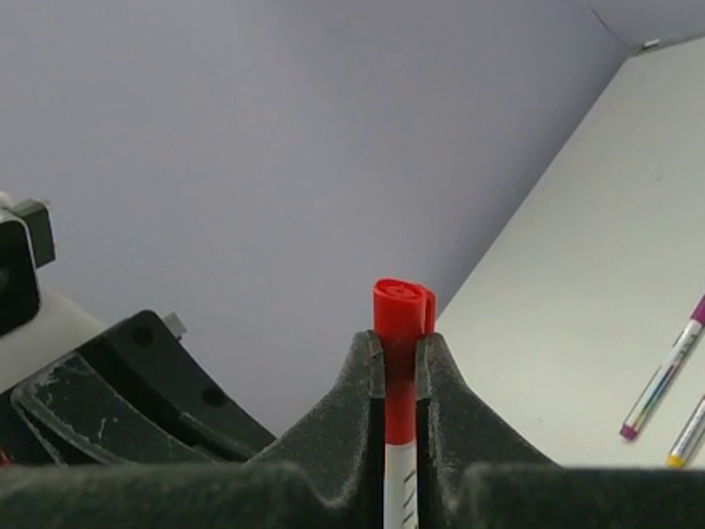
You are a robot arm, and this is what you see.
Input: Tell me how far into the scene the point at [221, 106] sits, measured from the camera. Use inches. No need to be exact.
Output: About 30 inches
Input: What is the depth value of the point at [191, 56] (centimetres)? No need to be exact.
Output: About 75 centimetres
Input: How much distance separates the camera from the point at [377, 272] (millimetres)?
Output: About 840 millimetres
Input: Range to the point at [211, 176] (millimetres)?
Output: About 774 millimetres
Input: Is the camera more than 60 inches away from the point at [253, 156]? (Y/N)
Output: N
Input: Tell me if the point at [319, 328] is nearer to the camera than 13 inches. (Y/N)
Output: N
